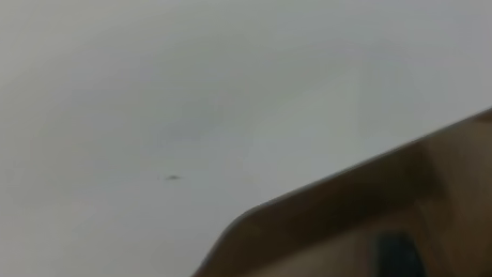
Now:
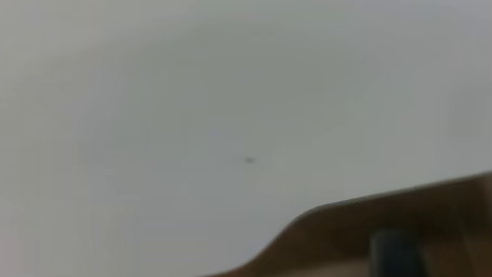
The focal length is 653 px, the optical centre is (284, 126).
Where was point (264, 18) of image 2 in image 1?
[157, 49]
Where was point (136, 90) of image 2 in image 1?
[38, 143]
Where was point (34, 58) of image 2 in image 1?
out of view
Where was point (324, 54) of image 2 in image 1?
[223, 73]
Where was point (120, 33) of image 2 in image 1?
[12, 88]
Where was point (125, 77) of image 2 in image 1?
[25, 132]
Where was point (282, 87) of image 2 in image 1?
[187, 113]
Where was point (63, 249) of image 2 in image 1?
out of view
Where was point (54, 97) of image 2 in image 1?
out of view
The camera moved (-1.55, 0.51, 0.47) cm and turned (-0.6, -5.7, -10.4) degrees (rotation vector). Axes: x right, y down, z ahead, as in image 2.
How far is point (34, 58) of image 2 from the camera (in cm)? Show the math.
Same point in image 1: out of view, so can't triangulate
Estimated depth ≈ 41.8 cm
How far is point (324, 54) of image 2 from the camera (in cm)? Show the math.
Same point in image 1: (223, 73)
Lens distortion: small
With the camera's turn undone = (223, 73) rotated by (0.6, 5.7, 10.4) degrees = (299, 62)
Shift in x = 299 - 324 = -25 px
Pixels from centre = 299 - 284 = 15 px
Depth = (focal length × move right - pixels from centre × move ahead) / shift = (653 × (-1.55) - 15 × 0.47) / (-25) = (-1012.15 - 7.05) / (-25) = -1019.2 / (-25) = 40.8 cm
